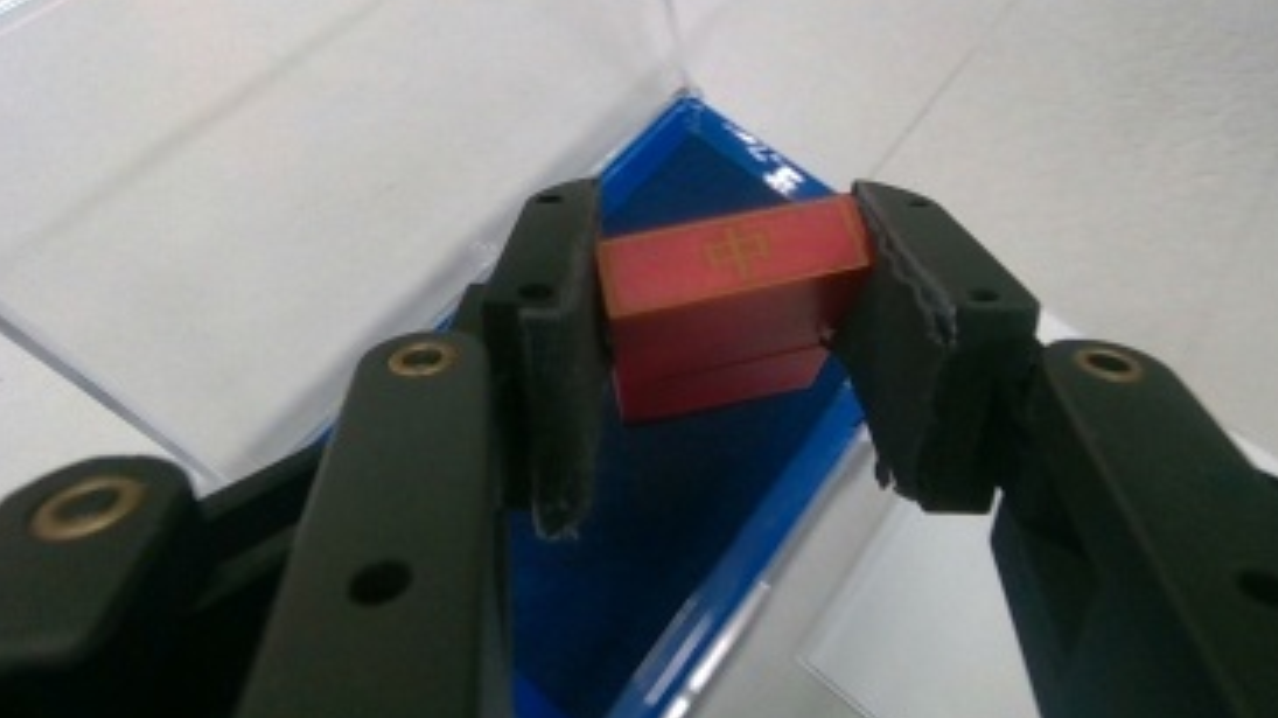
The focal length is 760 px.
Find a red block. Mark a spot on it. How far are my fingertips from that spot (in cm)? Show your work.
Where the fingertips would meet: at (706, 282), depth ≈ 10.8 cm
Red block: at (726, 288), depth ≈ 8.1 cm
Ahead = object depth − fingertip depth = 8.1 − 10.8 = -2.7 cm
Right of the fingertips ≈ 0.1 cm
Down from the fingertips ≈ 0.2 cm
Distance = √(ahead² + right² + down²) = √((-2.7)² + 0.1² + 0.2²) = 2.7 cm
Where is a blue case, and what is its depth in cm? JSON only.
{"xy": [702, 492], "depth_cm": 14.9}
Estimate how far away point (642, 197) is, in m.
0.18
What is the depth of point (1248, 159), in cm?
22.3
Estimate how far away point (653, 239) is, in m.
0.08
